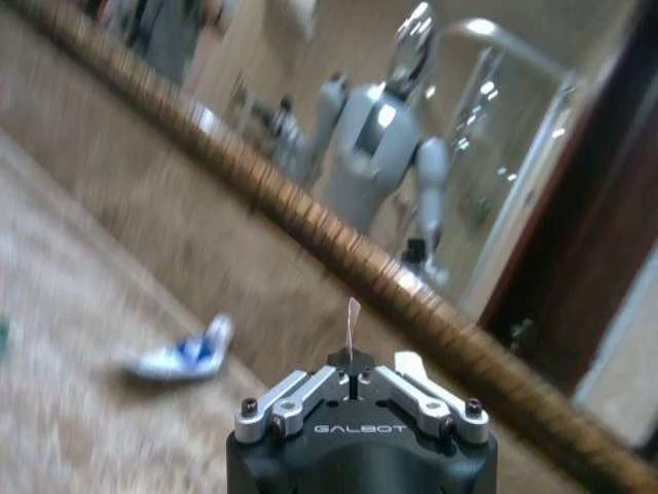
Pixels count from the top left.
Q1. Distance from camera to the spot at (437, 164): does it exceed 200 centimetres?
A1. Nope

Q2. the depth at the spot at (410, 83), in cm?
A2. 113.5 centimetres

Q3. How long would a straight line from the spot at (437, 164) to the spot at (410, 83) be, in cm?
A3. 22.3 centimetres

